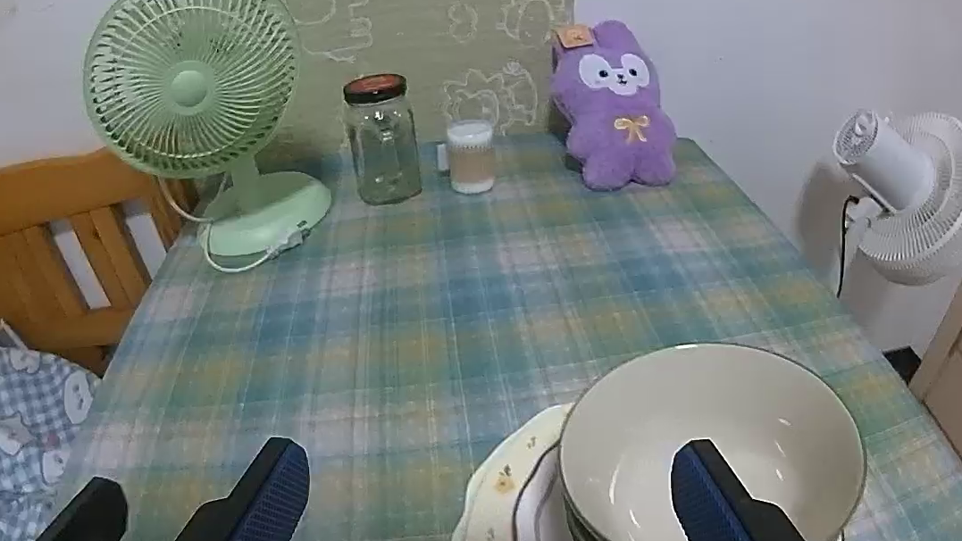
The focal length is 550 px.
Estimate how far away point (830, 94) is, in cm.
73.7
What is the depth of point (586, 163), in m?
0.630
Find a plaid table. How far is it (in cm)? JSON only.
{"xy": [455, 313], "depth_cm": 47.5}
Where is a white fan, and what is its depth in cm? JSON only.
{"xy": [912, 197], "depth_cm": 63.0}
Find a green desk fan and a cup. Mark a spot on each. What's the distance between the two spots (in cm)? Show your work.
Green desk fan: pixel (197, 109), depth ~ 42.3 cm
Cup: pixel (471, 155), depth ~ 60.9 cm
Difference across the image ~ 24.1 cm
Depth difference = 60.9 - 42.3 = 18.6 cm
Distance = sqrt(difference across the image**2 + depth difference**2) = sqrt(24.1**2 + 18.6**2) = 30.4 cm
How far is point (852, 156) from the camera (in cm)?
64.4
